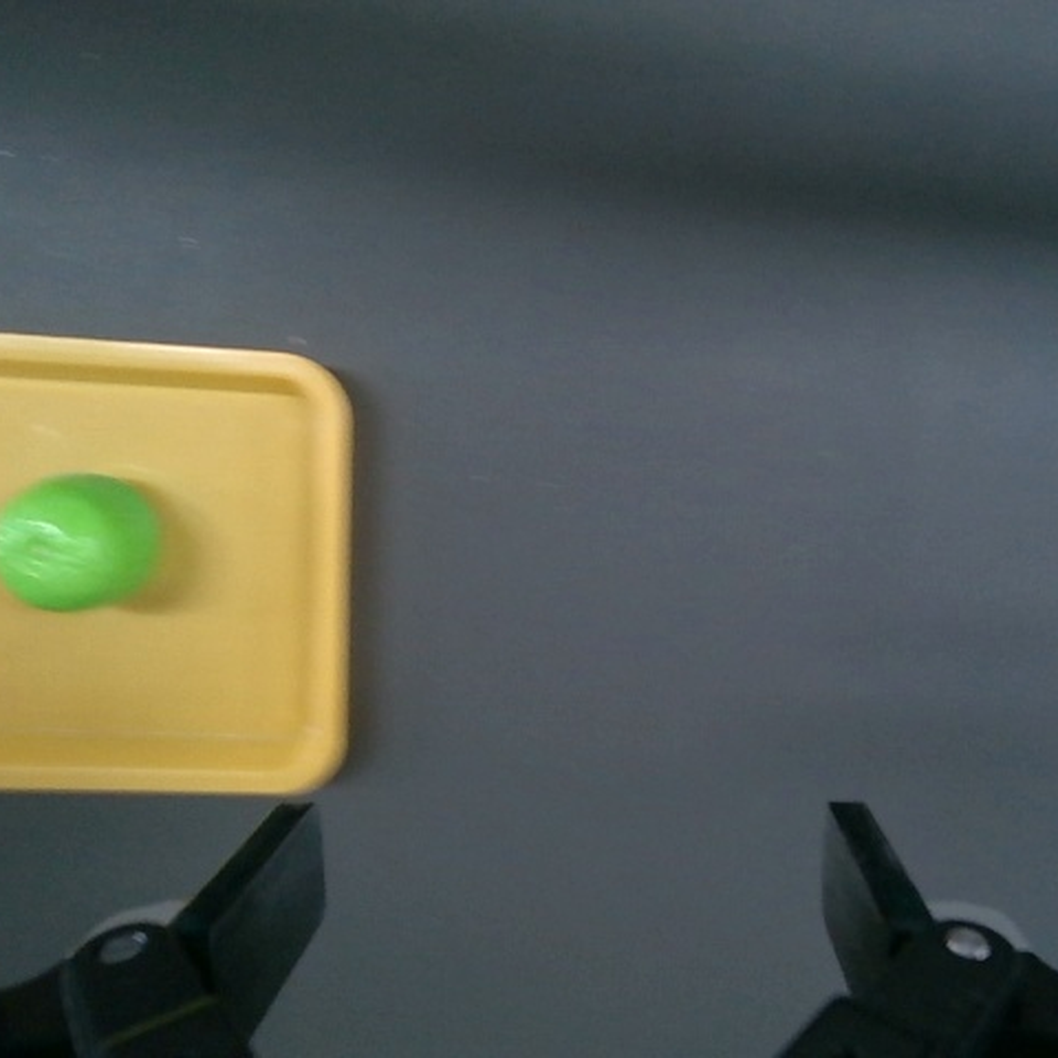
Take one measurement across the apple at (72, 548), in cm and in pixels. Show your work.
Real size ≈ 7.5 cm
Edge pixels: (72, 474), (72, 611)
Size in pixels = 611 - 474 = 137 px
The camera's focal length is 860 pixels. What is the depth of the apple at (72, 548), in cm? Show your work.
Distance from the camera = focal length × real size / size in pixels = 860 × 7.5 / 137 = 47.1 cm
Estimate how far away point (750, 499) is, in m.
0.549
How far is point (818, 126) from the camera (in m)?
0.519
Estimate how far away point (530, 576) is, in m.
0.541
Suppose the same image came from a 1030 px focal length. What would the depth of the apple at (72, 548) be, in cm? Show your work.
Distance from the camera = focal length × real size / size in pixels = 1030 × 7.5 / 137 = 56.4 cm
